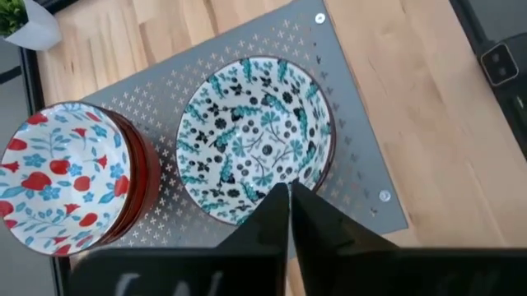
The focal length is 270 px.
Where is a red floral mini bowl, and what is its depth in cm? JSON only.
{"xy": [62, 178], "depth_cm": 24.7}
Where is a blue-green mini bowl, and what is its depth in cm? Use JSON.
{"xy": [256, 135], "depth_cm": 23.0}
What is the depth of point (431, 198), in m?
0.347
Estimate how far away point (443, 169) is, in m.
0.347
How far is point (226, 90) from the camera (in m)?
0.213
